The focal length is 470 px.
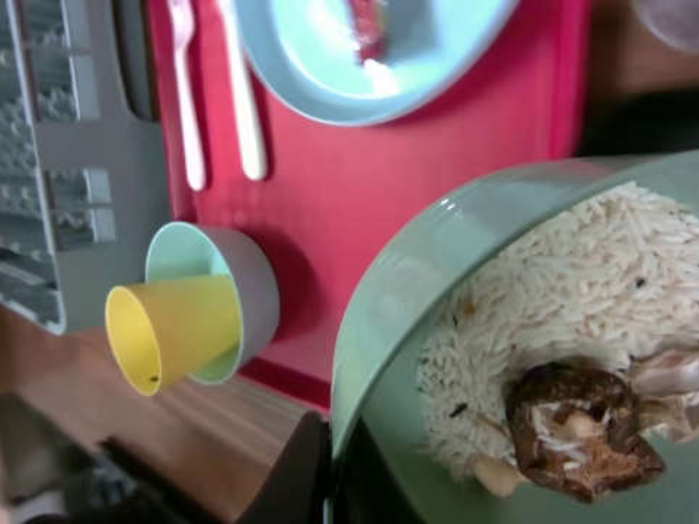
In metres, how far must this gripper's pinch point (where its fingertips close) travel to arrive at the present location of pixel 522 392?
0.064

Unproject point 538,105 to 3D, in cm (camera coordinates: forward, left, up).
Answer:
(20.9, -8.3, 6.9)

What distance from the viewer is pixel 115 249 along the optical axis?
377 millimetres

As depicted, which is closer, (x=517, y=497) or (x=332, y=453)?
(x=332, y=453)

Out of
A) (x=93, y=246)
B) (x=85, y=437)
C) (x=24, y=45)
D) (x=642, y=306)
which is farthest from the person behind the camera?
(x=85, y=437)

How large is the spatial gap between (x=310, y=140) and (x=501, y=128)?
0.393ft

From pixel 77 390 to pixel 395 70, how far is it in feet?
2.110

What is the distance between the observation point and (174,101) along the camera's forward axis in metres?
0.357

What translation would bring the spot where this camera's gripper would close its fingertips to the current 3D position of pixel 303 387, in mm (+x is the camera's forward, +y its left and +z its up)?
(235, 29, -54)

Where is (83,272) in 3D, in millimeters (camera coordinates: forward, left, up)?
(361, 208, -9)

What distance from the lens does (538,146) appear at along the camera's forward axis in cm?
21.2

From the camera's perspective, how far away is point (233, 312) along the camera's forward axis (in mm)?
325

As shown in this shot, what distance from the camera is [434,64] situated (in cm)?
22.6

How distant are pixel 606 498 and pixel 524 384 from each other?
3.8 centimetres

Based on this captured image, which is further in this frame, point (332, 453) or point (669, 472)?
point (669, 472)

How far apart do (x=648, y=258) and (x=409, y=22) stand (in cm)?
16.9

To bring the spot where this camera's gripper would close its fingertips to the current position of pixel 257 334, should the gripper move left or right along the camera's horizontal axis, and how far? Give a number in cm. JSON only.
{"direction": "left", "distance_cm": 5.8}

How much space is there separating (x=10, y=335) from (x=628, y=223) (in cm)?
98.1

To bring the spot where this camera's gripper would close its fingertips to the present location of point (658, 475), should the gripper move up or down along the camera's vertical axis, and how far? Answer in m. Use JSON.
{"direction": "down", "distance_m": 0.023}

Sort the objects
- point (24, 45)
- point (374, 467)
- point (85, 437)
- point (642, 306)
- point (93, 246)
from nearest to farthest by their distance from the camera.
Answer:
point (374, 467) < point (642, 306) < point (24, 45) < point (93, 246) < point (85, 437)

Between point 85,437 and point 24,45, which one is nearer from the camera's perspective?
point 24,45

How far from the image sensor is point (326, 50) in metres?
0.268

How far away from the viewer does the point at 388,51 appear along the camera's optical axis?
245 millimetres

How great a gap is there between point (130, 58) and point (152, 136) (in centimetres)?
6.0

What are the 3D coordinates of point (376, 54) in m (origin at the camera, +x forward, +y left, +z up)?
(0.243, -0.014, 0.107)

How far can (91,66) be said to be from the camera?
0.345 meters

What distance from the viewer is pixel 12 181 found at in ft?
1.885
